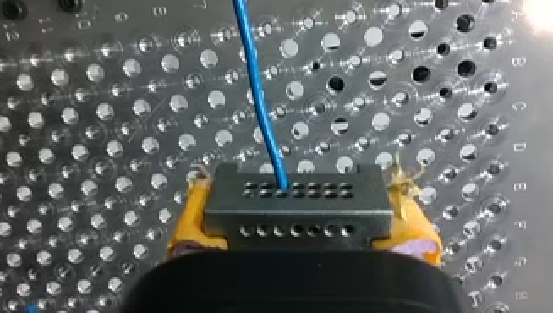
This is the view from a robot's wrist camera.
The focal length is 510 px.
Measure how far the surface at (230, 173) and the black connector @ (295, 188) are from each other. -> 1.9 centimeters
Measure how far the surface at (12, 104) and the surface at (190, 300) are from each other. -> 24.4 centimeters
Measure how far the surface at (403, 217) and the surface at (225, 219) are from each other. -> 4.3 centimeters
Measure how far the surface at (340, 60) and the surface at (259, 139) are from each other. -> 5.8 centimeters
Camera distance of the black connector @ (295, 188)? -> 12.6 centimeters
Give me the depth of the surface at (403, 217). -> 12.2 centimeters
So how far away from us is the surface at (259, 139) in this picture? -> 26.1 centimeters
